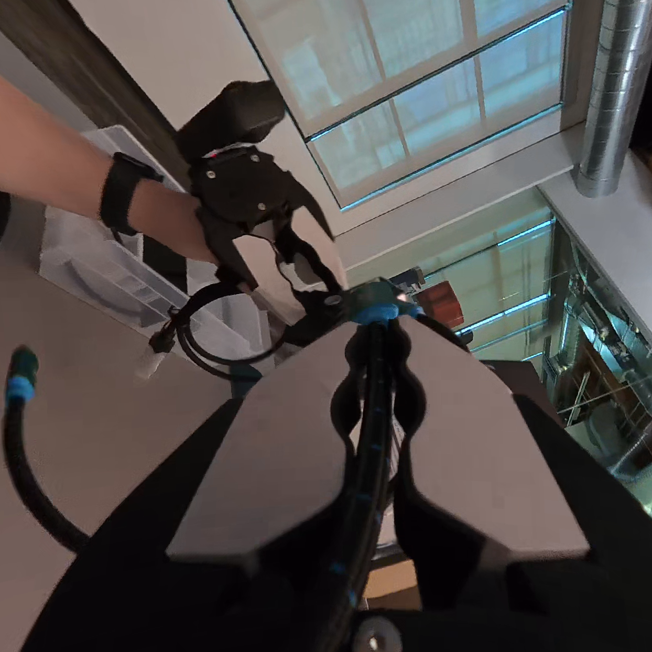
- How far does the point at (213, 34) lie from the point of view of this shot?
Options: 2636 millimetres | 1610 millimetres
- 2636 millimetres
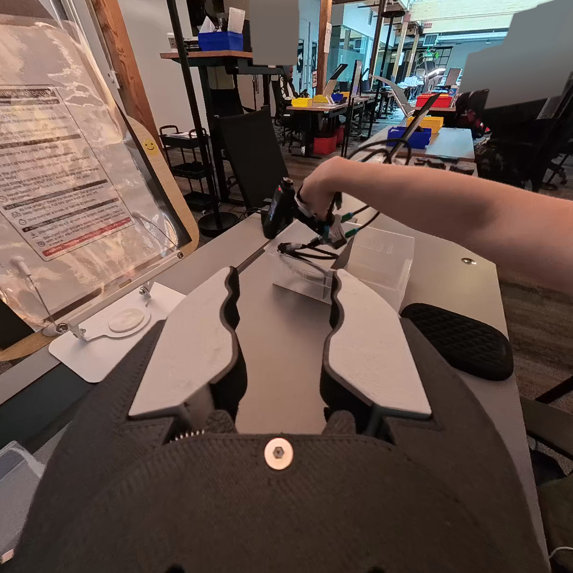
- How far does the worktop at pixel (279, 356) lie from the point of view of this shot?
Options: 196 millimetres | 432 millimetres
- 432 millimetres
